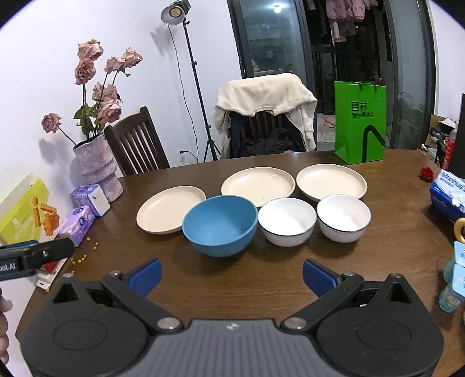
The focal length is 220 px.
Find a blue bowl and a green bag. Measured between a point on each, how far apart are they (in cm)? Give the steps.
Blue bowl: at (221, 225), depth ≈ 50.5 cm
Green bag: at (360, 122), depth ≈ 58.7 cm
Gap in the image plane ≈ 56.0 cm
Depth gap = 58.7 − 50.5 = 8.2 cm
Distance = √(gap in the image plane² + depth gap²) = √(56.0² + 8.2²) = 56.6 cm
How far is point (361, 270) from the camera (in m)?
0.355
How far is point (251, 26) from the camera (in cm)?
151.0
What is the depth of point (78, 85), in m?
0.630
